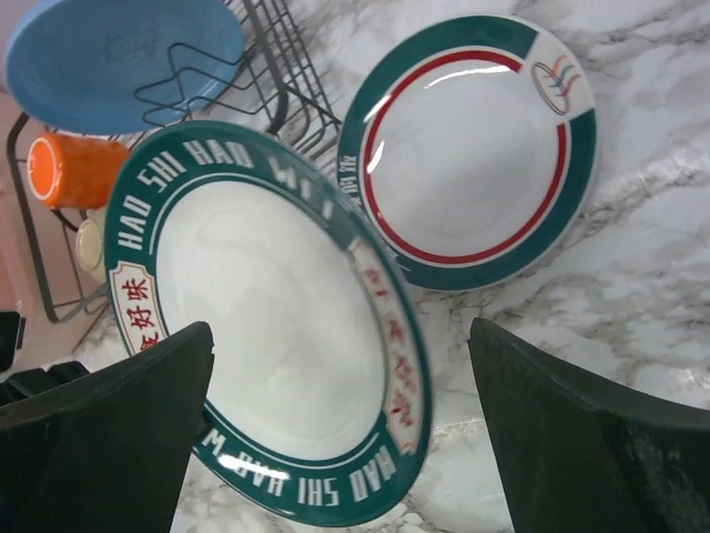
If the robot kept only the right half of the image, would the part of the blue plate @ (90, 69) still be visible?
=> no
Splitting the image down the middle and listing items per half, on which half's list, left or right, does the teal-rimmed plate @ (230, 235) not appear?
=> right
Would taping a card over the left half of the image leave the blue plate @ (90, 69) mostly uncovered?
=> no
